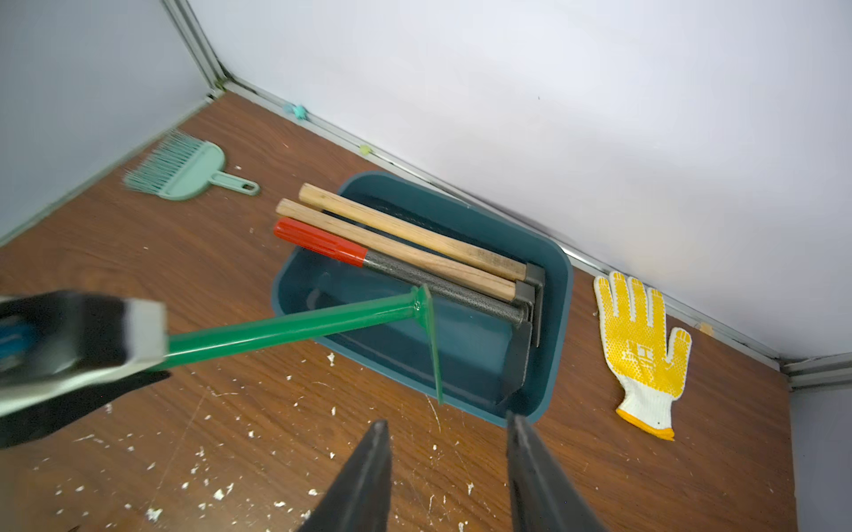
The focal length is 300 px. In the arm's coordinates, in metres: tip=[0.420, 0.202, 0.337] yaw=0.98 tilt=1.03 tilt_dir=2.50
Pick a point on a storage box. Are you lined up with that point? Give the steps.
Storage box: at (560, 295)
Where the gripper would land if it went straight down: (424, 461)
Offset right in the picture ≈ 0.176 m
Offset up in the picture ≈ 0.182 m
Picture right, in the arm's axes = (cos(yaw), sin(yaw)) = (cos(0.98), sin(0.98)) = (0.557, 0.830)
Picture up, in the arm's axes = (-sin(yaw), cos(yaw)) = (-0.830, 0.557)
Move = offset right × picture right + offset up × picture up = 0.176 × (0.557, 0.830) + 0.182 × (-0.830, 0.557) = (-0.053, 0.247) m
Target = tip + move = (0.420, 0.202) + (-0.053, 0.247) = (0.367, 0.449) m
Distance to move = √((-0.053)² + 0.247²) = 0.253 m
Lined up (within 0.02 m)? 0.253 ≥ 0.02, so no
